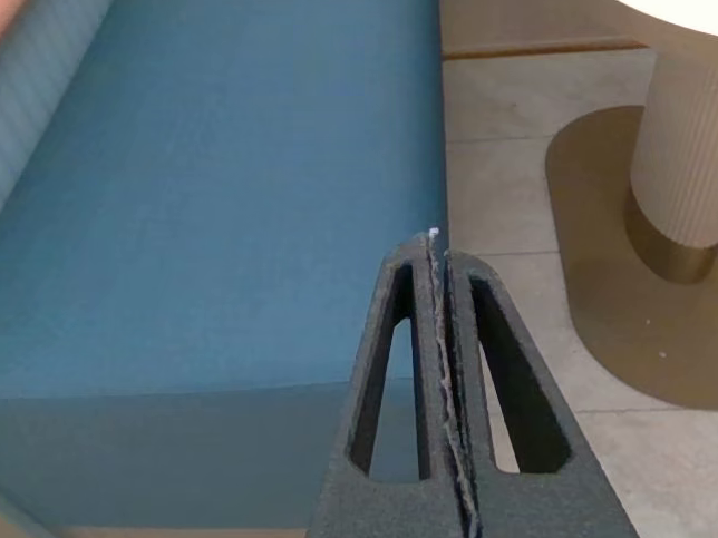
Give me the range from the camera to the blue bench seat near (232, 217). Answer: 31.0 in
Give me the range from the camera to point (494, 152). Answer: 58.7 in
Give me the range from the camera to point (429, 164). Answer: 32.5 in
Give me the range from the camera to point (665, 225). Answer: 45.7 in
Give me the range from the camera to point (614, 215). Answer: 52.7 in
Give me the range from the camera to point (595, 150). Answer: 57.5 in
